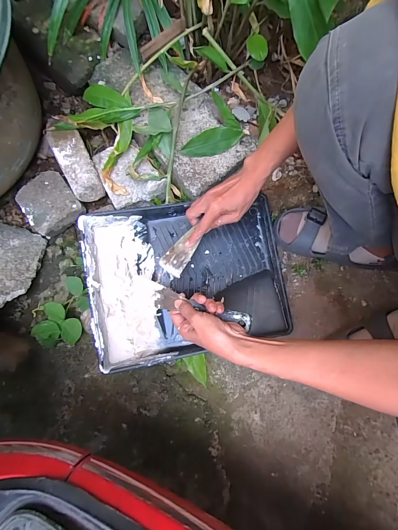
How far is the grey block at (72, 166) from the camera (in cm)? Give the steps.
Edge pixels: (59, 130), (92, 202)
Actual size ≈ 16.7 cm
Size in pixels = sqrt((92 - 59)^2 + (202 - 130)^2) = 79 px
Focal length ≈ 260 px
Depth = focal length * actual size / size in pixels = 260 * 16.7 / 79 = 55.0 cm
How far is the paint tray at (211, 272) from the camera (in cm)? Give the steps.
Edge pixels: (89, 299), (280, 261)
Actual size ≈ 36.7 cm
Size in pixels = sqrt((280 - 89)^2 + (299 - 261)^2) = 195 px
Depth = focal length * actual size / size in pixels = 260 * 36.7 / 195 = 48.9 cm
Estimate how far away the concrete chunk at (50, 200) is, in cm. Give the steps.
Edge pixels: (30, 180), (66, 229)
Actual size ≈ 13.2 cm
Size in pixels = sqrt((66 - 30)^2 + (229 - 180)^2) = 61 px
Depth = focal length * actual size / size in pixels = 260 * 13.2 / 61 = 56.3 cm
